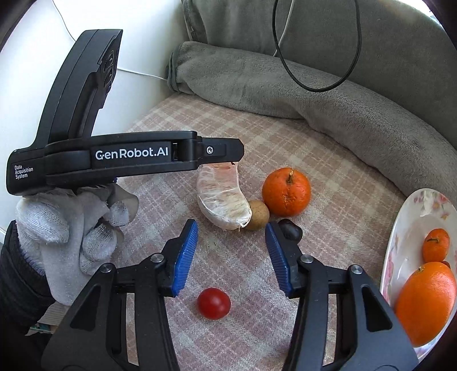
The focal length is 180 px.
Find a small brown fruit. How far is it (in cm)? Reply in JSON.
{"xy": [260, 214], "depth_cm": 13.0}
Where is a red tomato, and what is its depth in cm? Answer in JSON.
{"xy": [213, 302], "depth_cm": 9.9}
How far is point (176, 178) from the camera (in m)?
0.189
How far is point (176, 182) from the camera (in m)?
0.186
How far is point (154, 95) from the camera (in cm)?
30.1
